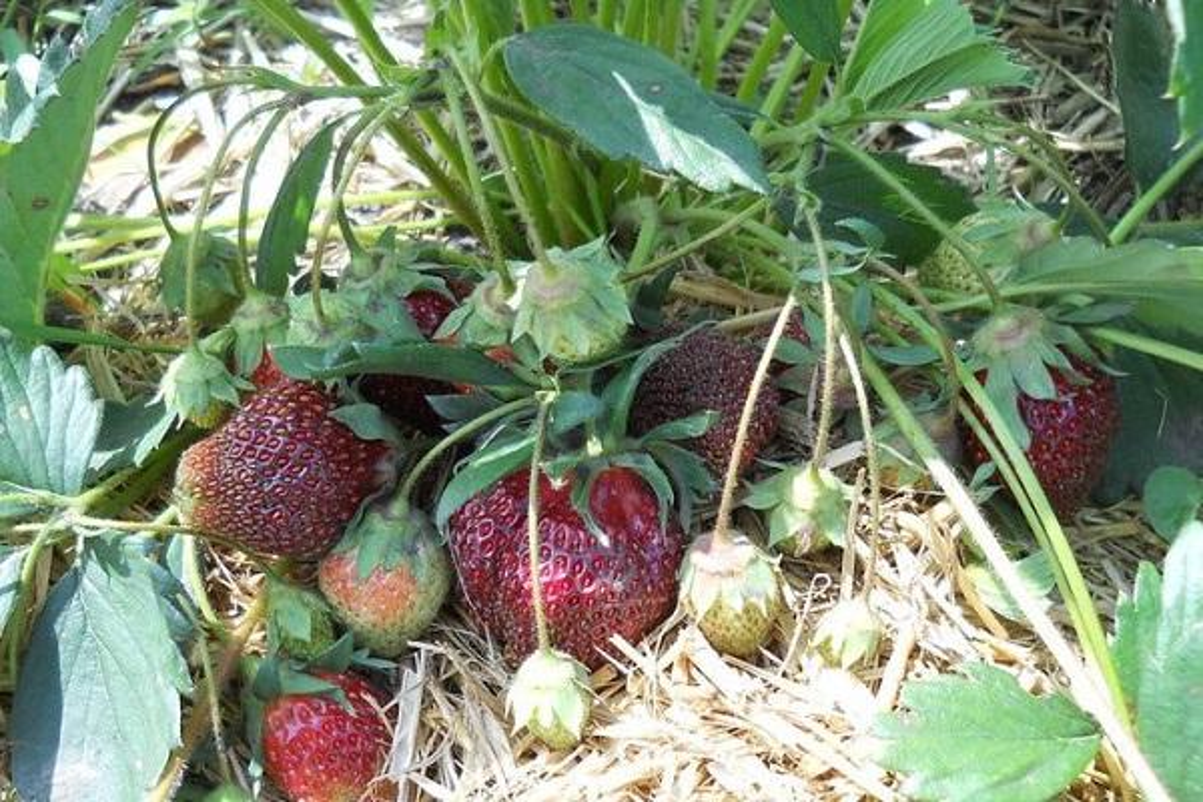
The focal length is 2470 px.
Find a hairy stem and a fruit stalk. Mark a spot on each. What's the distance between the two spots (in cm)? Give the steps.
Hairy stem: at (536, 530), depth ≈ 43.7 cm
Fruit stalk: at (827, 343), depth ≈ 41.9 cm
Offset in the image plane ≈ 6.0 cm
Depth offset = 43.7 - 41.9 = 1.8 cm
Straight-line distance = √(offset in the image plane² + depth offset²) = √(6.0² + 1.8²) = 6.3 cm
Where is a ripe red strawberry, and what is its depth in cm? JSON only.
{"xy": [568, 562], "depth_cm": 45.0}
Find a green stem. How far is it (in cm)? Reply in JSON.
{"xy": [1043, 512], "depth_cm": 43.7}
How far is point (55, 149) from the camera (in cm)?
47.0
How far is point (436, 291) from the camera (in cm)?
48.4
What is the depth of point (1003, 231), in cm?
48.0
